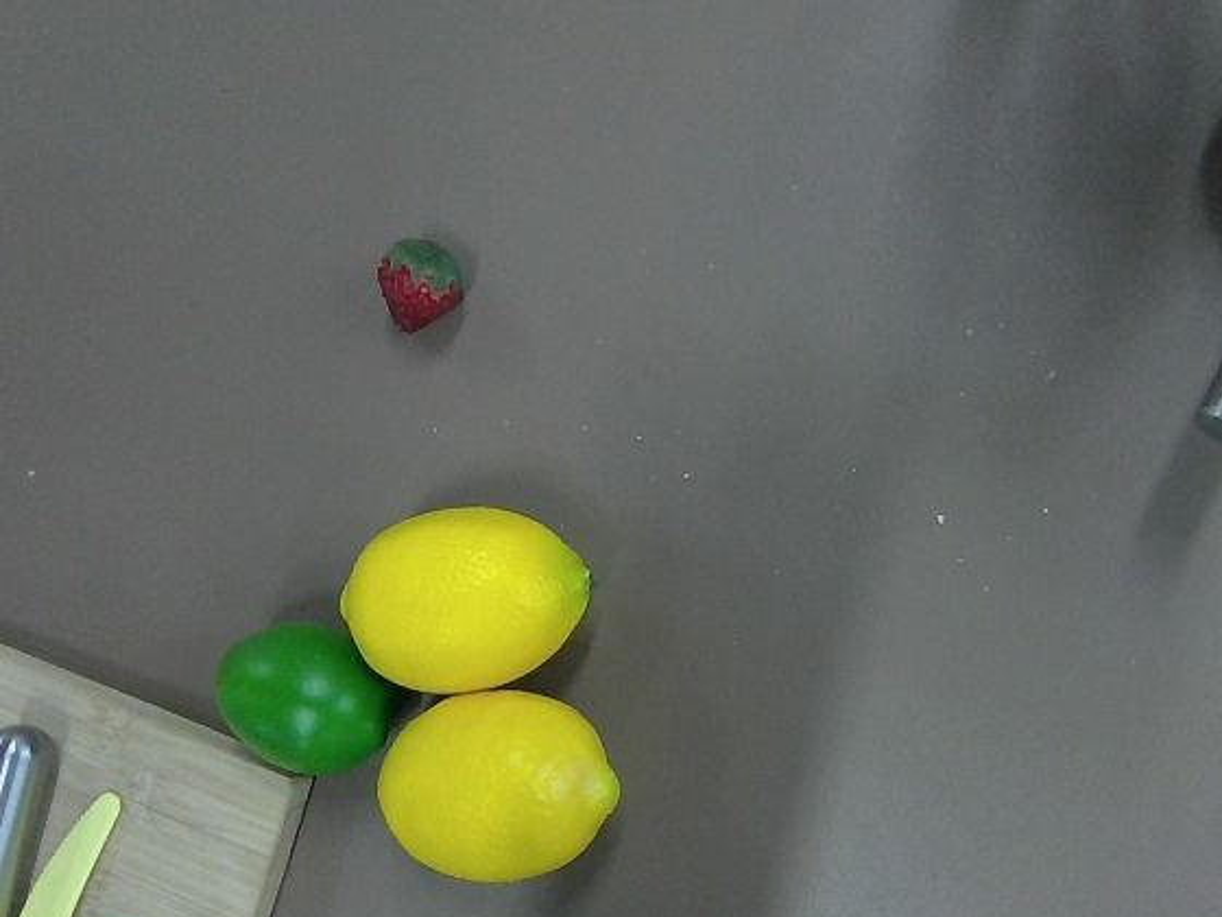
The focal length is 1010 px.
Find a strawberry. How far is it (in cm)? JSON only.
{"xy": [420, 274], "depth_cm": 38.7}
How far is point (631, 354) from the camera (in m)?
0.399
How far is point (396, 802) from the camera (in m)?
0.348
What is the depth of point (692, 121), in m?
0.401
